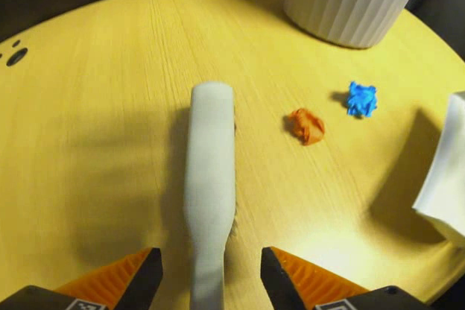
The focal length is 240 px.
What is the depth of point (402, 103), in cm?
24.4
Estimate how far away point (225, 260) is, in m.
0.184
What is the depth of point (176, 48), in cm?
29.1
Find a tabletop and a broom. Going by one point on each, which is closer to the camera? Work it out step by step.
Tabletop: pixel (80, 156), depth ≈ 23.1 cm
Broom: pixel (208, 200), depth ≈ 14.4 cm
Compare the depths: 14.4 < 23.1
Answer: broom
